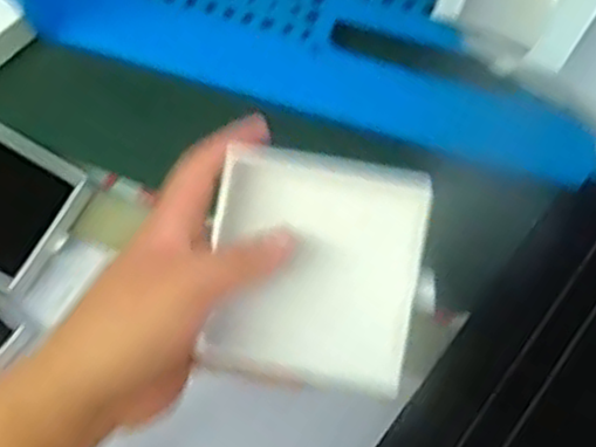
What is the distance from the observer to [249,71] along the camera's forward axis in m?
0.628

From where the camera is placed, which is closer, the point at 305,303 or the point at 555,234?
the point at 305,303

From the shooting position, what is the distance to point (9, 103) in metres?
0.670

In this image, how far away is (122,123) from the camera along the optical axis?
0.707 meters

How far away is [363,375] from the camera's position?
1.163ft

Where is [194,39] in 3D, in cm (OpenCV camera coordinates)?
(-7.6, -13.6, 63.5)

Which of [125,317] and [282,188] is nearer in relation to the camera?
[125,317]

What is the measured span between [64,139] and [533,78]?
367 mm

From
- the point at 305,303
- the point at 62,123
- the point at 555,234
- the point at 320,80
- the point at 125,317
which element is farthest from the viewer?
the point at 62,123

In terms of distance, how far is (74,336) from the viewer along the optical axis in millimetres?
332

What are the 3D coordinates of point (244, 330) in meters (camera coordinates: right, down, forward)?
(-0.024, 0.047, 0.372)

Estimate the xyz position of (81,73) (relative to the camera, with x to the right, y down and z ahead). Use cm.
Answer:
(-17.3, -12.0, 68.4)

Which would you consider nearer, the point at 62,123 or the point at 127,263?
the point at 127,263

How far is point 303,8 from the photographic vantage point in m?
0.640

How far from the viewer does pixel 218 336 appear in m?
0.376

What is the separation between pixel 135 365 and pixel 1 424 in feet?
0.181

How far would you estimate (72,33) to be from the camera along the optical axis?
2.073 ft

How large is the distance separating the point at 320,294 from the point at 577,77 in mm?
306

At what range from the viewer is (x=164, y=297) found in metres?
0.333

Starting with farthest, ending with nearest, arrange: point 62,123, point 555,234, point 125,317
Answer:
point 62,123
point 555,234
point 125,317

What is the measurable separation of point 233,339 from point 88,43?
13.63 inches

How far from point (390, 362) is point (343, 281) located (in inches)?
1.55
